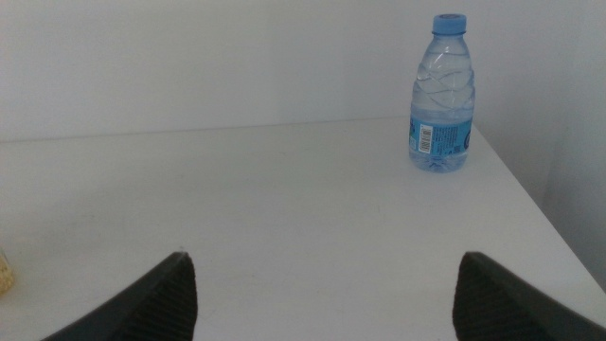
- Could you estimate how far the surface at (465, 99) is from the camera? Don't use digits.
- four hundred forty millimetres
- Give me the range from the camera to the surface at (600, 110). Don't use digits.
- five hundred twenty-five millimetres
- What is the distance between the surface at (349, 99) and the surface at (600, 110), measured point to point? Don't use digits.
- three hundred twelve millimetres
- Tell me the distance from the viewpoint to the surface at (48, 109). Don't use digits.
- six hundred thirty-seven millimetres
